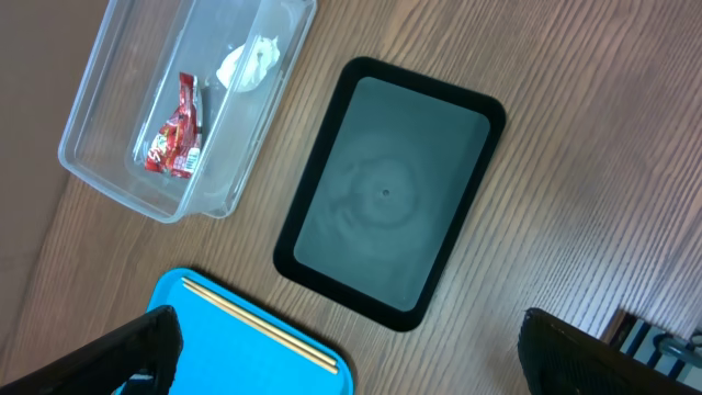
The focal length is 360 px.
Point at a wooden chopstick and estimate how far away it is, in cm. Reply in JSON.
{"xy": [283, 338], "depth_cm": 45.8}
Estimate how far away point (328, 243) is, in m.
0.45
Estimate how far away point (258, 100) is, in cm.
44.9
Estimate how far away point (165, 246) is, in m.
0.51
